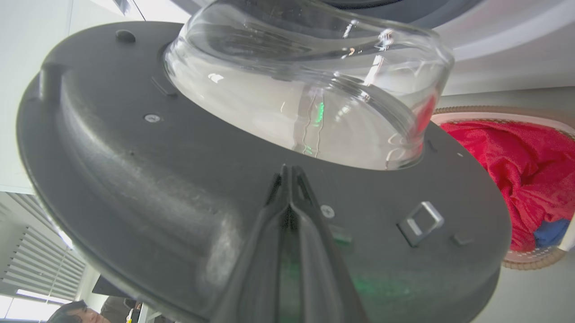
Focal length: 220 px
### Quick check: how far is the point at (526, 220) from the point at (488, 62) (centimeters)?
26.1 centimeters

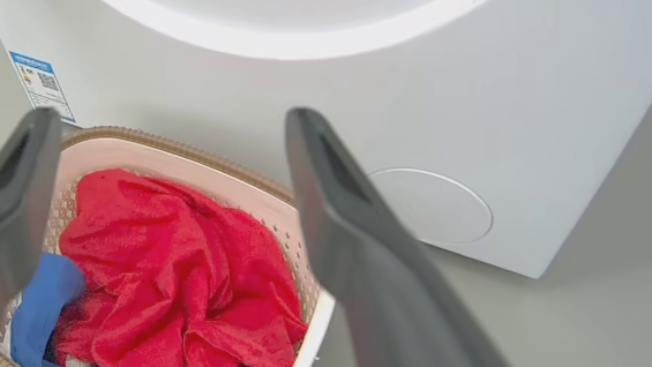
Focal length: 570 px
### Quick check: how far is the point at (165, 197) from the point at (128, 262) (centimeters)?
7.0 centimeters

